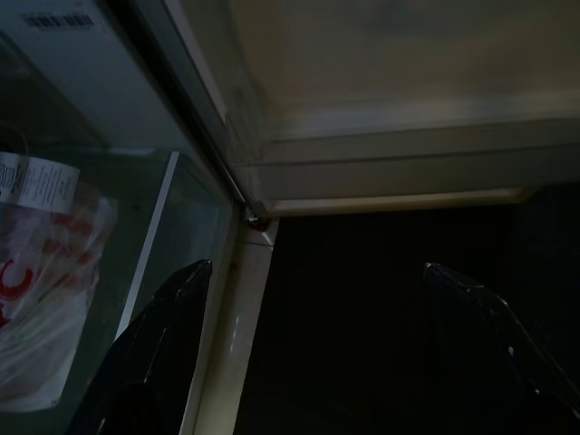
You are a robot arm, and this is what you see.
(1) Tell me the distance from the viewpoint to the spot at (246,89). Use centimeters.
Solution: approx. 40.8 centimeters
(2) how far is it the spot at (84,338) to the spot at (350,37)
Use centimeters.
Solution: approx. 43.9 centimeters
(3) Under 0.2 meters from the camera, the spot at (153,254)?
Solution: no
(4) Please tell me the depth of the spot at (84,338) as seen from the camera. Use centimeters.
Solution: approx. 42.3 centimeters
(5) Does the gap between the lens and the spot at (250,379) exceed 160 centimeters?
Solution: no
